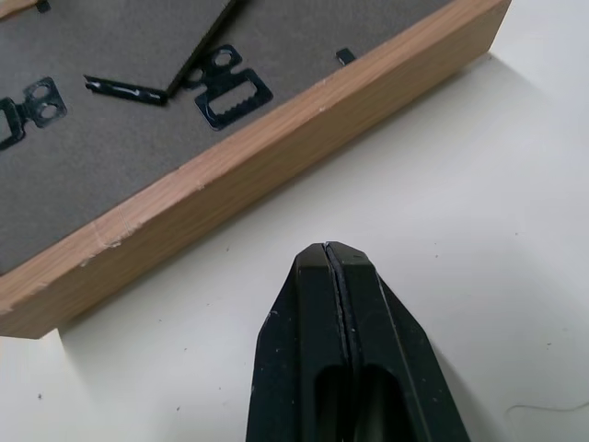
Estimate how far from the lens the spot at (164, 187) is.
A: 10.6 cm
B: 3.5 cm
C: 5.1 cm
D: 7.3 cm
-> A
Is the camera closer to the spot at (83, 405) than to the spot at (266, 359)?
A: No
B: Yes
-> A
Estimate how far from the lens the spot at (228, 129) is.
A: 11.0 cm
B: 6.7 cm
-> A
